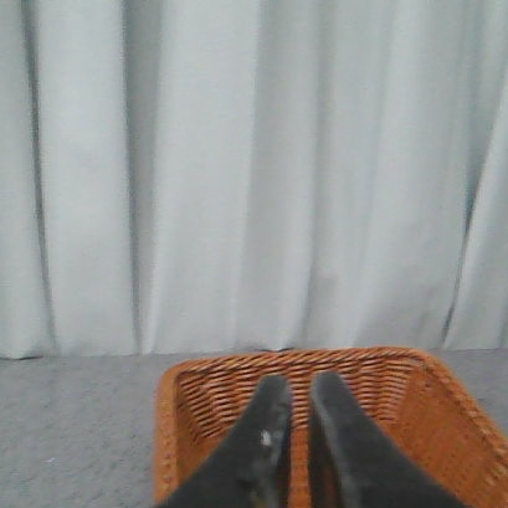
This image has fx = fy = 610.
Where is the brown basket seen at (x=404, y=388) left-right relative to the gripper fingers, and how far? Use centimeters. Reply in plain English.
I'd say 9.8cm to the right.
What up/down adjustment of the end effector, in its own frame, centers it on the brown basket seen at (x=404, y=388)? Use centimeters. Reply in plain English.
It's 21.0cm down.
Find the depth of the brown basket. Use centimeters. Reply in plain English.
The camera is 53.6cm from the brown basket.
